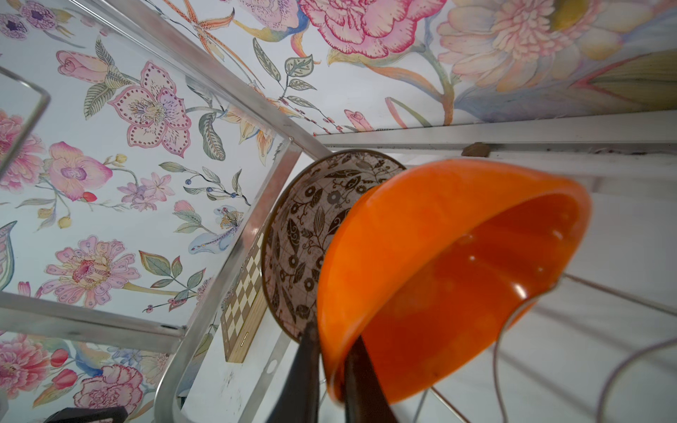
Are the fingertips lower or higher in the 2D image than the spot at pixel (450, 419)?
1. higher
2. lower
1. higher
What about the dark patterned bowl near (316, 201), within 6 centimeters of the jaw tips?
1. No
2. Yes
1. No
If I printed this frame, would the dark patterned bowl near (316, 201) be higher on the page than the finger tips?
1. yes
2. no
1. yes
